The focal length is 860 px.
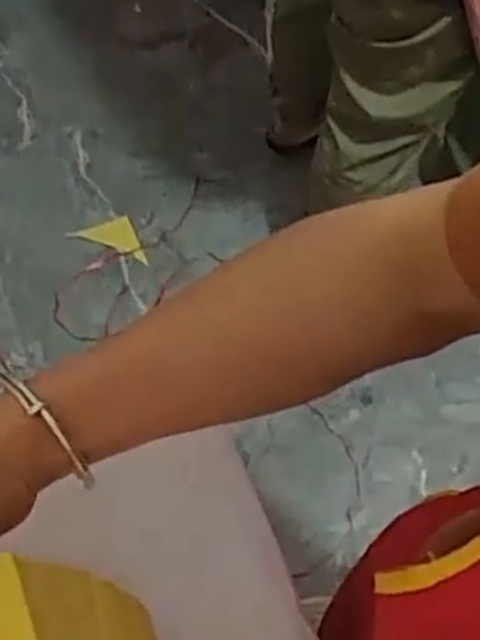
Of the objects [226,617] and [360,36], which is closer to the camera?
[226,617]

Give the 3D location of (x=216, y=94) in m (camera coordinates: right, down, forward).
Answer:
(-0.042, -0.411, 1.557)

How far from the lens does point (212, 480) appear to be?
47.0cm

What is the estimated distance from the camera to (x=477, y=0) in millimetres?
844

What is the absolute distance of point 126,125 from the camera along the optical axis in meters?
1.697

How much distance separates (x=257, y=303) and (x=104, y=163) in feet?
4.394

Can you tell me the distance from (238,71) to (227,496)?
128.0 cm

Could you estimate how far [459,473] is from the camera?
1374 millimetres

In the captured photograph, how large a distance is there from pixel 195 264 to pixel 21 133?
0.437 metres

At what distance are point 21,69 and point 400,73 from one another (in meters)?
1.029

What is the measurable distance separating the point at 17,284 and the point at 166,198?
0.305m

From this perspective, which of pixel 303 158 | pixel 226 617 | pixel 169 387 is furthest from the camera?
pixel 303 158

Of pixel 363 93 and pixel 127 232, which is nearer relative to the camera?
pixel 363 93

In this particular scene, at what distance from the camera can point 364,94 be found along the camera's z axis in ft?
3.270

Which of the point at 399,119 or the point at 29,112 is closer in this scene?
the point at 399,119

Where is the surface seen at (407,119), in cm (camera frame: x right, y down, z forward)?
(20.2, -24.2, 102.1)

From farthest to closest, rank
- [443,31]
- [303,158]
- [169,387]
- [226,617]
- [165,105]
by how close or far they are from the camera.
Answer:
[165,105] → [303,158] → [443,31] → [226,617] → [169,387]

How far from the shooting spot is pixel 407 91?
978mm

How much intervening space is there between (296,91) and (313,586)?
0.812 metres

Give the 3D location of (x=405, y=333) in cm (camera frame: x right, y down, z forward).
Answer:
(6.8, 0.5, 34.6)

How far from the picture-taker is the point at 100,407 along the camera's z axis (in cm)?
32.9

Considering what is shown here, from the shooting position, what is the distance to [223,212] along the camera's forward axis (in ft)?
5.081

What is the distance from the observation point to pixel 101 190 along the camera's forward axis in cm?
159.9
